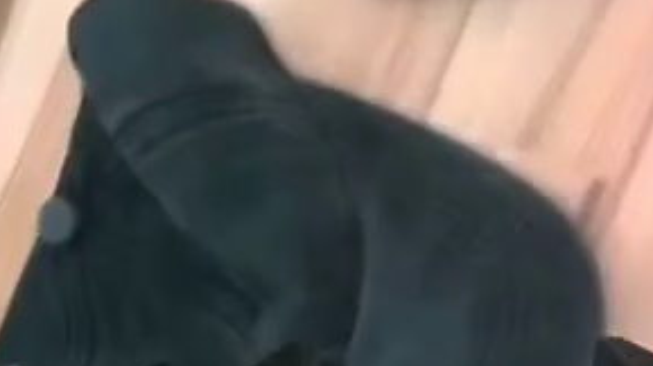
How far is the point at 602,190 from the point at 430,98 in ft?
0.222

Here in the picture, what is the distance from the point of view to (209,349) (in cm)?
25.9

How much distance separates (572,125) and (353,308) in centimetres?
9.7

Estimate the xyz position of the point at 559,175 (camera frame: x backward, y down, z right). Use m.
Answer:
(-0.246, -0.003, 0.080)

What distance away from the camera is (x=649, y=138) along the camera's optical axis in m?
0.240

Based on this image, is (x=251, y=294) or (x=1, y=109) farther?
(x=1, y=109)

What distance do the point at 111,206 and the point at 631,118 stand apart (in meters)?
0.187

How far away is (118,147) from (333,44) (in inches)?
3.32

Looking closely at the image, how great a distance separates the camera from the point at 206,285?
0.853 feet

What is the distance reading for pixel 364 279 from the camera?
0.776 feet

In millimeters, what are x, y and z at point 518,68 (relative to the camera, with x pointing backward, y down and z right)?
(-254, -40, 67)

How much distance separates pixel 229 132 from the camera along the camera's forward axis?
0.251 meters

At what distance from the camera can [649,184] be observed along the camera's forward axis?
9.38 inches

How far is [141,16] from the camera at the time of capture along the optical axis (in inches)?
10.65

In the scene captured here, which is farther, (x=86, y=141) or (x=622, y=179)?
(x=86, y=141)

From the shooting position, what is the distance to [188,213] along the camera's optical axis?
25.4 cm

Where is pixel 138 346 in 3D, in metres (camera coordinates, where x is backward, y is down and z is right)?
(-0.265, 0.059, -0.067)

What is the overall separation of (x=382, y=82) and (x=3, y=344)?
17.4cm

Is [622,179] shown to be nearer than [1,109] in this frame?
Yes

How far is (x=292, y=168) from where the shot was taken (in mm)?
247

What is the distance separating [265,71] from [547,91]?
0.325 ft
